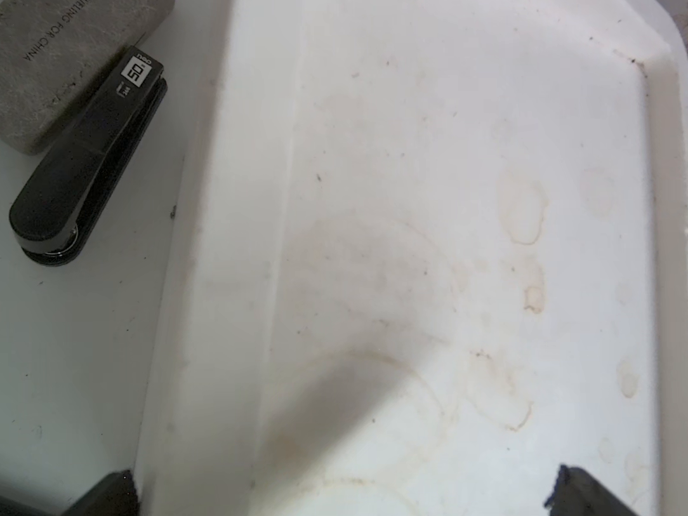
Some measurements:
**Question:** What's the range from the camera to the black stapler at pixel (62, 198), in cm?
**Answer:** 25.2

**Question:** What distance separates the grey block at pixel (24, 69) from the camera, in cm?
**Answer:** 27.3

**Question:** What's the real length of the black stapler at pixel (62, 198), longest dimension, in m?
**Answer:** 0.148

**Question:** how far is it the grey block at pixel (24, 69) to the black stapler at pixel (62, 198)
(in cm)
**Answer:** 9.1

